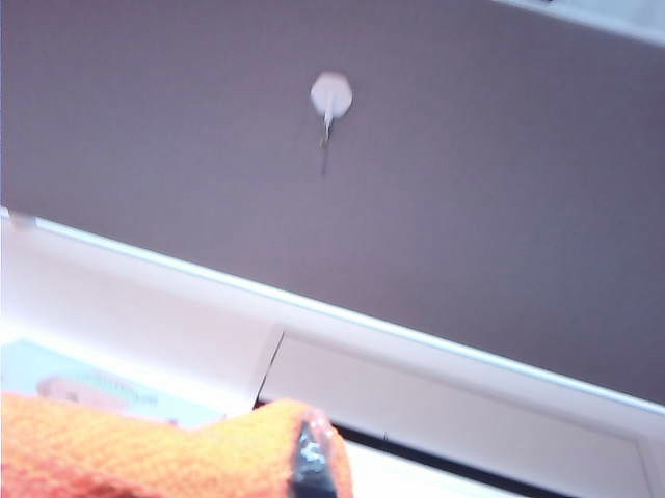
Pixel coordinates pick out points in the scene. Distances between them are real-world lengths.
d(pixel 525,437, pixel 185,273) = 389 millimeters
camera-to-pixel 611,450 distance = 467 millimeters
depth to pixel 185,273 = 526 millimeters
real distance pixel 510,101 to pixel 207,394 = 347 millimeters
